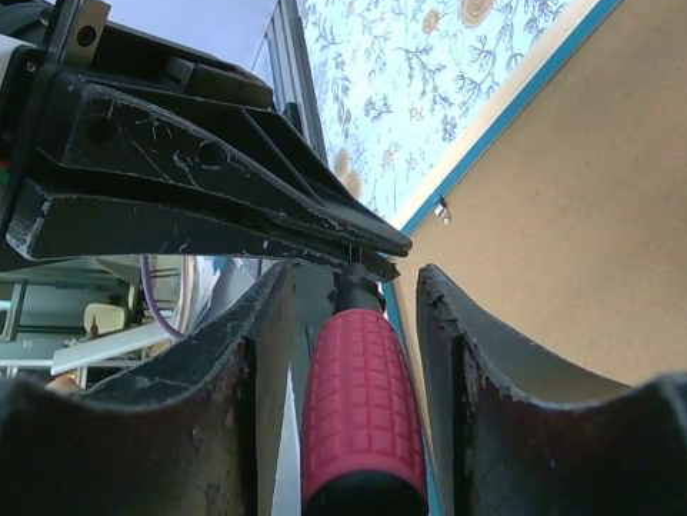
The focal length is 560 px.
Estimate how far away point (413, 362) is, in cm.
36.3
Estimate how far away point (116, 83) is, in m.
0.15
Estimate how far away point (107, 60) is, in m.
0.17
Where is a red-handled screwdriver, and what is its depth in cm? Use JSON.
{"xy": [362, 450], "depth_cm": 8.8}
